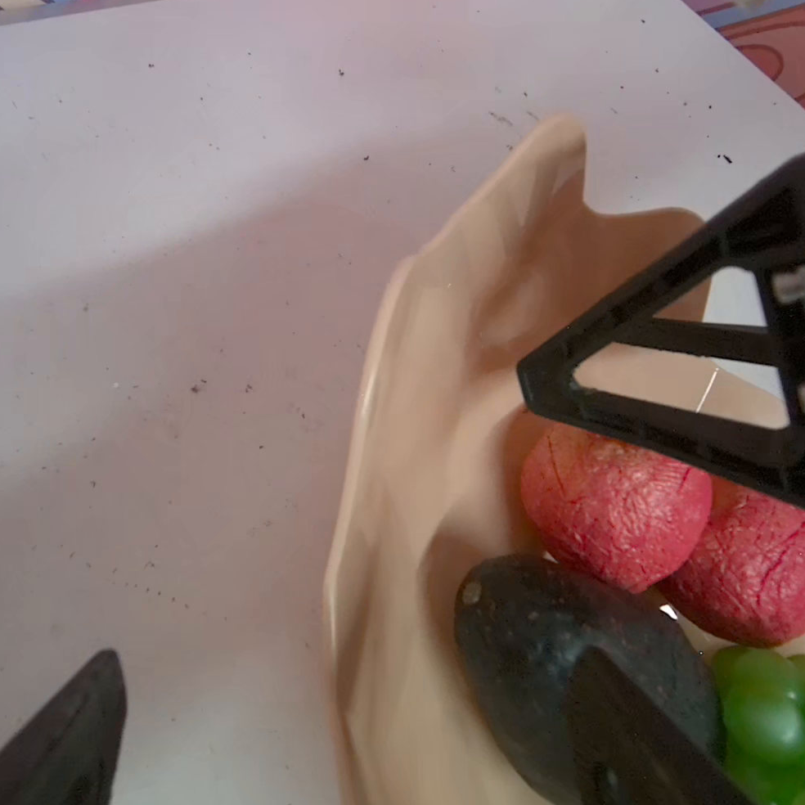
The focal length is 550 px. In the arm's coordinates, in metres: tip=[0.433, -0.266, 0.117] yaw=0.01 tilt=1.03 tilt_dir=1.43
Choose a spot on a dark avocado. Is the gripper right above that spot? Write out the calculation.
Dark avocado: pixel (531, 611)
Where the gripper would land: (262, 708)
Offset right in the picture ≈ 0.068 m
Offset up in the picture ≈ 0.021 m
Picture right, in the arm's axes = (cos(yaw), sin(yaw)) = (cos(0.01), sin(0.01)) = (1.000, 0.010)
Picture up, in the arm's axes = (-sin(yaw), cos(yaw)) = (-0.010, 1.000)
Move = offset right × picture right + offset up × picture up = 0.068 × (1.000, 0.010) + 0.021 × (-0.010, 1.000) = (0.068, 0.022) m
New position = tip + move = (0.433, -0.266) + (0.068, 0.022) = (0.501, -0.244) m
Length of the move = √(0.068² + 0.022²) = 0.071 m
Lined up (within 0.02 m)? 0.071 ≥ 0.02, so no
